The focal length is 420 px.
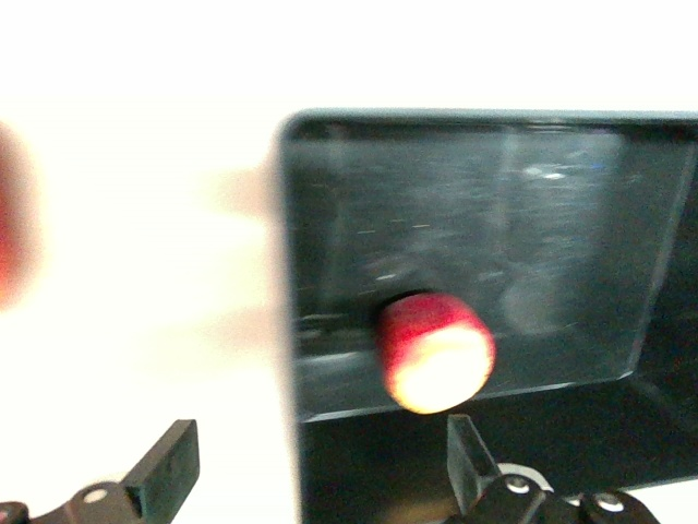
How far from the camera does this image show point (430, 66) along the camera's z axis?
257 mm

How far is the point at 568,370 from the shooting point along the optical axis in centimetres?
36.9

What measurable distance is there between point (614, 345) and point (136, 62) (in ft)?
1.362

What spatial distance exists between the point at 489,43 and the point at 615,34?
3.50 inches

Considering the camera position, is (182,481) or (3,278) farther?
(3,278)

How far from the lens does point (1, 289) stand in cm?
22.4

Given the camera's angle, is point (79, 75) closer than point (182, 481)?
No

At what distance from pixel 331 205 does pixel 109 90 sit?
14.0cm

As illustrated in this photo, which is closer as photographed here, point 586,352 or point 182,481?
point 182,481

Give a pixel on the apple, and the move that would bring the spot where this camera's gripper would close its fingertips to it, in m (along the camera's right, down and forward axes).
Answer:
[437,353], offset (0.062, -0.010, 0.092)

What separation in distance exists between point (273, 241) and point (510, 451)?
0.774 feet

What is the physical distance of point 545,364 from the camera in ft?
1.186

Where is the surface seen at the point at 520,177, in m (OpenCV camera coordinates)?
(0.118, -0.062, 0.294)

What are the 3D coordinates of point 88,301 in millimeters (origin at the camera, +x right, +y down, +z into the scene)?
(-168, 22, 267)

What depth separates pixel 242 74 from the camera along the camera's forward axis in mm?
239

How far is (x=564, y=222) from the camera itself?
1.029ft

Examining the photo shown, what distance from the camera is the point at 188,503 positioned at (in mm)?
342

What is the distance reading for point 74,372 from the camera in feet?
0.927
